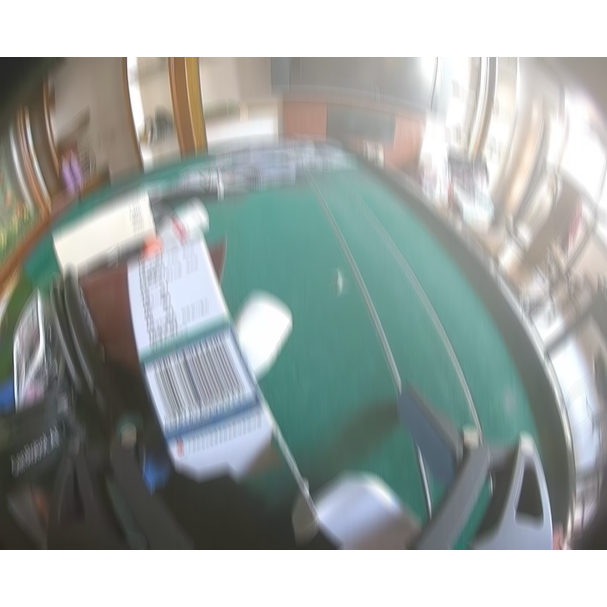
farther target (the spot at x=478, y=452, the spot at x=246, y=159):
spot at x=246, y=159
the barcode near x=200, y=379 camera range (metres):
0.063
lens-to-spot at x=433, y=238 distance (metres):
0.206
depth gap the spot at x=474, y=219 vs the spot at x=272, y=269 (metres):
1.080
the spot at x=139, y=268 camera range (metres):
0.073
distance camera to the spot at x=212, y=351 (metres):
0.066
